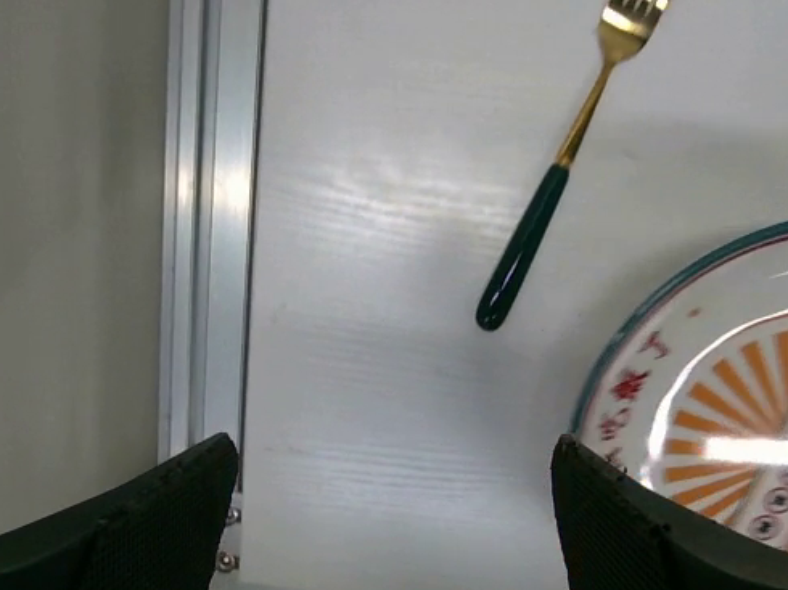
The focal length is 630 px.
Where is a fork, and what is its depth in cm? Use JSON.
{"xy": [634, 8], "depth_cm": 28.0}
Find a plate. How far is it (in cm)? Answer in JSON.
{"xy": [759, 393], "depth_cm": 25.8}
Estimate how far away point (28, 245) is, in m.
0.32
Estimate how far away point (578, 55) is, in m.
0.29
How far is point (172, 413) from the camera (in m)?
0.35
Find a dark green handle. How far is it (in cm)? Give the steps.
Position in the image: (508, 274)
Edge pixels: (484, 329), (559, 165)
Apparent size = sqrt((559 - 484)^2 + (329 - 165)^2) = 180 px
Actual size: about 8.3 cm
Depth = focal length * actual size / apparent size = 630 * 8.3 / 180 = 29.1 cm
